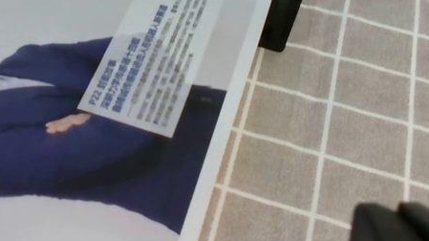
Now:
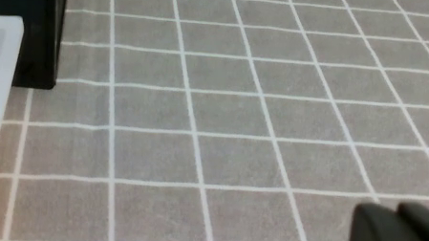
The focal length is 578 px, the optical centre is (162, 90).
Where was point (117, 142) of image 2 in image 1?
[332, 119]
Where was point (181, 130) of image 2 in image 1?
[397, 119]
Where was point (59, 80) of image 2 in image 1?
[289, 44]
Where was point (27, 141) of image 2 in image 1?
[253, 99]
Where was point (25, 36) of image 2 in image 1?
[271, 5]
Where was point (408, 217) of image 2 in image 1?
on the gripper
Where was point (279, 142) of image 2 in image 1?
out of view
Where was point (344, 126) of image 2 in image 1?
out of view
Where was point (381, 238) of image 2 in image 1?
on the gripper
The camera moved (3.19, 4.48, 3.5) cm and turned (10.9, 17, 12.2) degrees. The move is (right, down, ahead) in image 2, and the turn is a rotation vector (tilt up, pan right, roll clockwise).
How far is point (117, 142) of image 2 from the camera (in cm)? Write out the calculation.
Same point in image 1: (332, 119)
Lens distortion: small
With the camera's turn undone = (332, 119) rotated by (-10.9, -17, -12.2) degrees = (172, 210)
Disparity in y = 210 − 142 = 68 px
Pixels from centre = 210 − 90 = 120 px
Depth = (focal length × move down − pixels from centre × move ahead) ÷ disparity = (578 × 4.48 − 120 × 3.5) ÷ 68 = (2589.44 − 420) ÷ 68 = 2169.44 ÷ 68 = 31.9 cm
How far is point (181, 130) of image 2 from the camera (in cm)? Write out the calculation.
Same point in image 1: (397, 119)
Lens distortion: small
With the camera's turn undone = (397, 119) rotated by (-10.9, -17, -12.2) degrees = (229, 195)
Disparity in y = 195 − 130 = 65 px
Pixels from centre = 195 − 90 = 105 px
Depth = (focal length × move down − pixels from centre × move ahead) ÷ disparity = (578 × 4.48 − 105 × 3.5) ÷ 65 = (2589.44 − 367.5) ÷ 65 = 2221.94 ÷ 65 = 34.2 cm
